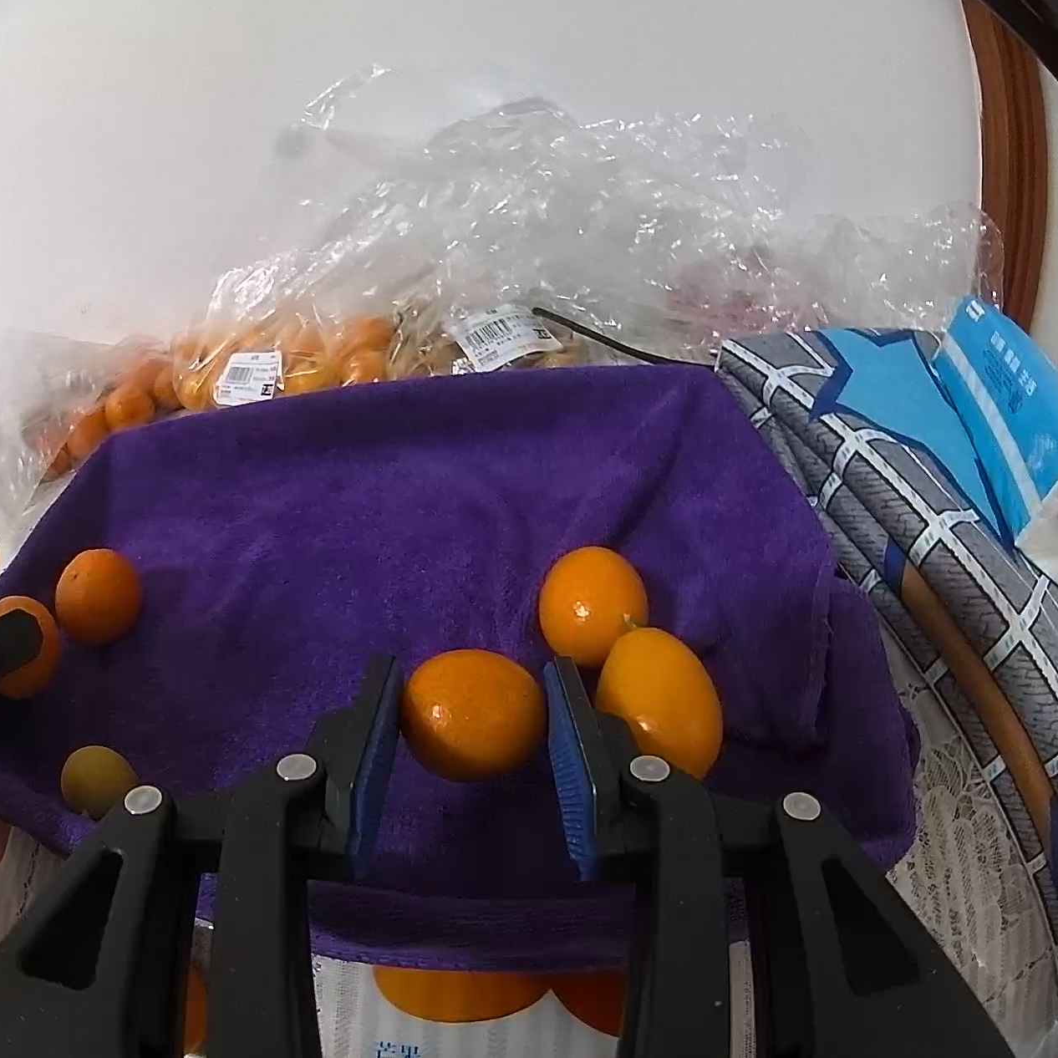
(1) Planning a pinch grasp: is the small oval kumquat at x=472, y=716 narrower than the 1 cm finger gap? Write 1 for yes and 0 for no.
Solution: 0
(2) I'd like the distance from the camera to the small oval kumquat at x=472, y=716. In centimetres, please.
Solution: Depth: 9.9 cm.
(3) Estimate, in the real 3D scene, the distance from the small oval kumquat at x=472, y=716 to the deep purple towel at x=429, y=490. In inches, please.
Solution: I get 5.1 in.
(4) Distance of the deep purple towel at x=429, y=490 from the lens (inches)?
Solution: Approximately 8.4 in.
